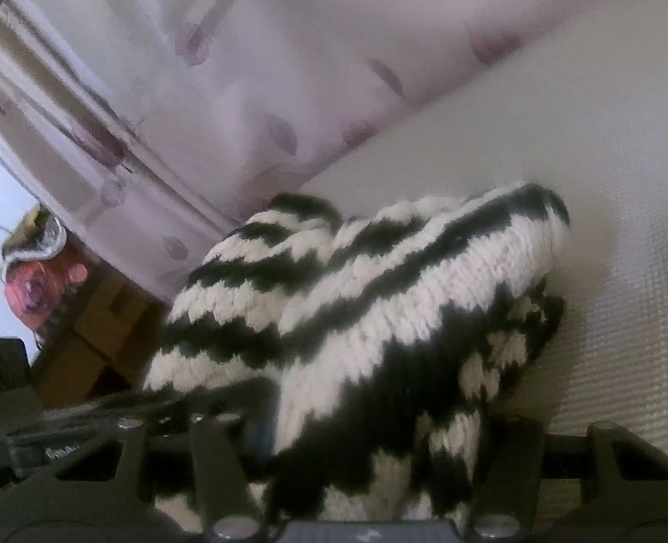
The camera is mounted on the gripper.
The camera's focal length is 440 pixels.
Query: Work out how far the spot at (661, 15) is from the camera's viewpoint. Use m. Roughly is fine.
Result: 0.25 m.
Query: distance camera the spot at (417, 186)
Use m. Roughly is fine.
Result: 0.38 m.
Query: What distance is there between the spot at (661, 15) and the spot at (509, 43) (m)? Roughly is fine.
Result: 0.21 m.
